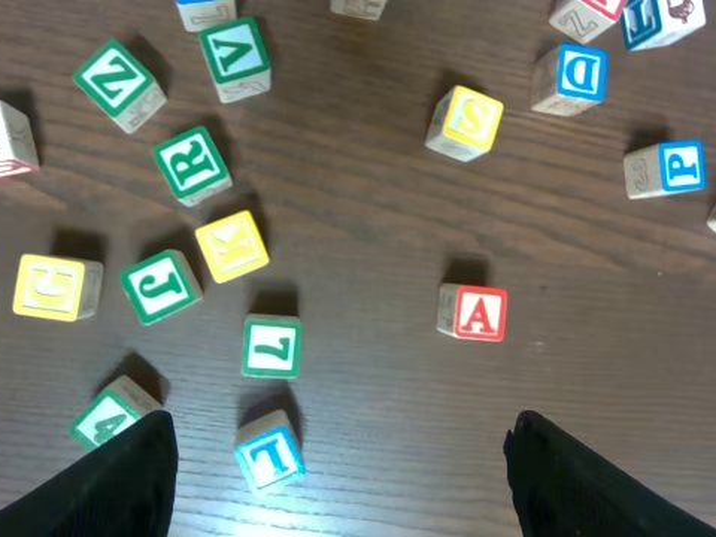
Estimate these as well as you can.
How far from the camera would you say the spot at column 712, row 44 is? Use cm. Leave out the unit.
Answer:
33.4
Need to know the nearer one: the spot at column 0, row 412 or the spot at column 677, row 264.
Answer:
spot at column 0, row 412
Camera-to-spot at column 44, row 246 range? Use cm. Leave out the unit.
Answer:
25.8
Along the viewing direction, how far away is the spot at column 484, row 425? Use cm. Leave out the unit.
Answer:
30.6
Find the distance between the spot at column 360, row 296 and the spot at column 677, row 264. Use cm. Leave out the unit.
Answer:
21.7
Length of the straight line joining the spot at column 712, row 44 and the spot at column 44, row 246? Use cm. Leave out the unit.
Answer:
44.1
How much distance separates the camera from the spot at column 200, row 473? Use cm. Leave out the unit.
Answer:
27.4
